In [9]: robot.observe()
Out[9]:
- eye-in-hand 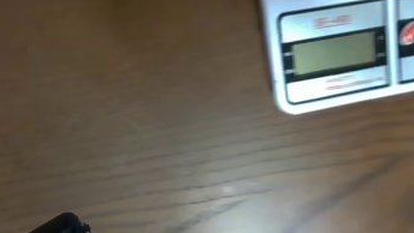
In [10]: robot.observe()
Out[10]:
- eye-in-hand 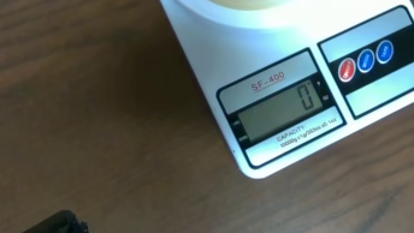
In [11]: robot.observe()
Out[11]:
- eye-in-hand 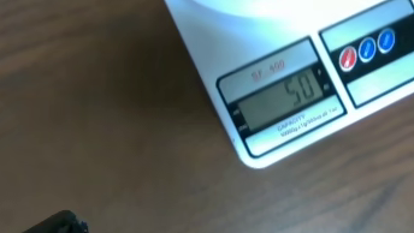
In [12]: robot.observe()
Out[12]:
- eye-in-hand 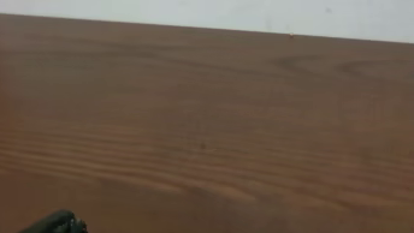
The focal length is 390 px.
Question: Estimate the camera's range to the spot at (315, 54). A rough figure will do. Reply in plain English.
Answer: Somewhere near 21 inches.

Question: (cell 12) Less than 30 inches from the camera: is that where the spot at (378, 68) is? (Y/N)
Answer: Y.

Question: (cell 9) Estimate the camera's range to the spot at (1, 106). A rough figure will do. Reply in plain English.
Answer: It's roughly 9 inches from the lens.

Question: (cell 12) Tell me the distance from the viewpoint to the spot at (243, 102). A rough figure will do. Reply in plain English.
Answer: Looks like 17 inches.

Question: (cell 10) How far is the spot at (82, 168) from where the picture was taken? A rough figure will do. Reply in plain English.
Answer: The camera is 11 inches from the spot at (82, 168).

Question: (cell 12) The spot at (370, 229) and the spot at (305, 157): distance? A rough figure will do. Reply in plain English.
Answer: Estimated: 4 inches.

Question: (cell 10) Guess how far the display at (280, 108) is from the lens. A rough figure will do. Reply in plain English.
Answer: It's roughly 10 inches from the lens.

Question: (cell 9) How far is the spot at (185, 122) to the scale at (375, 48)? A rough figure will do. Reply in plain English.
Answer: Approximately 5 inches.

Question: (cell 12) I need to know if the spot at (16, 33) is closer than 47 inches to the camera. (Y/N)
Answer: Y.

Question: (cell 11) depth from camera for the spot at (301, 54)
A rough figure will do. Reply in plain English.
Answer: Somewhere near 10 inches.

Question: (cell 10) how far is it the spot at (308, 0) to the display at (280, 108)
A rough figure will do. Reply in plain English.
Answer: Approximately 3 inches.

